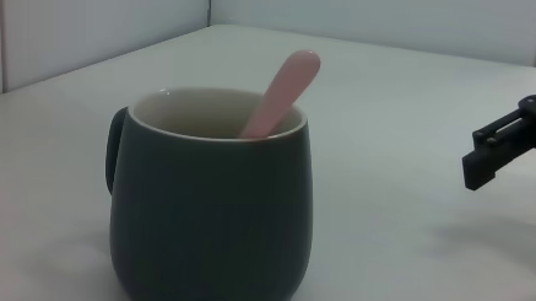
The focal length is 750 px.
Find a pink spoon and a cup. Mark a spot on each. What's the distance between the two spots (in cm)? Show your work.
Pink spoon: pixel (276, 108), depth ≈ 32.8 cm
Cup: pixel (210, 235), depth ≈ 30.5 cm
Offset across the image ≈ 5.9 cm
Depth offset = 32.8 − 30.5 = 2.3 cm
Total distance = √(offset across the image² + depth offset²) = √(5.9² + 2.3²) = 6.3 cm
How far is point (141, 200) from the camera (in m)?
0.313
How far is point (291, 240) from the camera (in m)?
0.322
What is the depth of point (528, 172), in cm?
52.0
